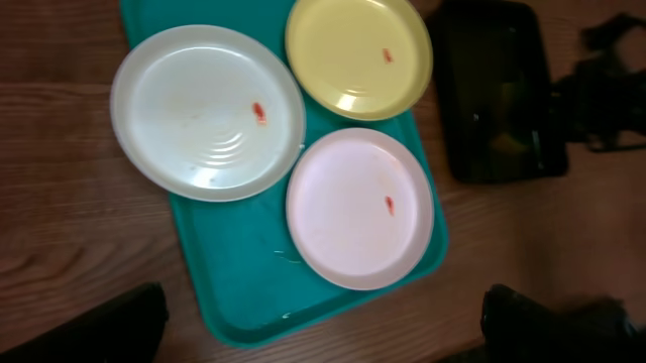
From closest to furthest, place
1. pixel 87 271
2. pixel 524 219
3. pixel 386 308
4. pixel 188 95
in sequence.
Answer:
pixel 87 271
pixel 188 95
pixel 386 308
pixel 524 219

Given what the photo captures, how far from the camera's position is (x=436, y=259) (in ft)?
1.328

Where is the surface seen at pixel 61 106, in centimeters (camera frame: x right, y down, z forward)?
(-25.0, -7.2, 30.9)

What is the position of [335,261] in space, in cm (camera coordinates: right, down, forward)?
(1.4, 9.0, 37.1)

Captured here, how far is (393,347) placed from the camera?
385 millimetres

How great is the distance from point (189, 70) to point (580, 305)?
0.634 metres

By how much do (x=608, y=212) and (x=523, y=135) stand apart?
0.215m

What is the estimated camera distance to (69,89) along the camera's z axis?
31.4cm

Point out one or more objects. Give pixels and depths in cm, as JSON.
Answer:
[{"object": "tray", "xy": [242, 282], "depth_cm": 33.9}]

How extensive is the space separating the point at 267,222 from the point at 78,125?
0.675 feet

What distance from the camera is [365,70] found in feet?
1.362

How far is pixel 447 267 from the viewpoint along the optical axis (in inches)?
16.81

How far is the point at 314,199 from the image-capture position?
1.223ft

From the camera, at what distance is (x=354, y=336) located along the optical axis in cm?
37.2

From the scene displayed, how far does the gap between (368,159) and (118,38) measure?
30.0 centimetres

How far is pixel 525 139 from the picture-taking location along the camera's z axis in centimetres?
50.4

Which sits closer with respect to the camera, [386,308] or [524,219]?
[386,308]

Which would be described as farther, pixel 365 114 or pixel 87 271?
pixel 365 114
